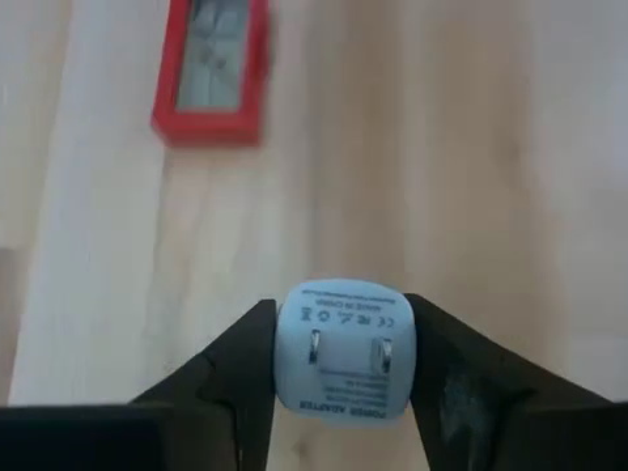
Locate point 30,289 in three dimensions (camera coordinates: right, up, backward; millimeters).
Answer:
(-101, -19, -146)

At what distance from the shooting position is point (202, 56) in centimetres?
15.3

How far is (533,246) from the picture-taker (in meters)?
0.147

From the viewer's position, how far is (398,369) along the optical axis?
0.285ft

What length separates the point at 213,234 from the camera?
0.150 meters

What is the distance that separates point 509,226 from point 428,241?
0.094ft

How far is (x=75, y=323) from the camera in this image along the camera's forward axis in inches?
5.64

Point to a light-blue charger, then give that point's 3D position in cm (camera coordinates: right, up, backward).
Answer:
(342, 352), at (0.6, -2.4, -8.7)

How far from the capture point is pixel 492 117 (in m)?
0.158

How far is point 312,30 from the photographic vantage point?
16.8 centimetres

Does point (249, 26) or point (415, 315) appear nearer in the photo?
point (415, 315)

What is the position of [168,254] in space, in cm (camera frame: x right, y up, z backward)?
(-5.2, -0.7, -14.8)

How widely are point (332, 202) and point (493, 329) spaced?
0.069 metres

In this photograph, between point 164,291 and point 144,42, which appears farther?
point 144,42

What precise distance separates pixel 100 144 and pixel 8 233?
0.152 feet

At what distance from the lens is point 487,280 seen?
0.145m
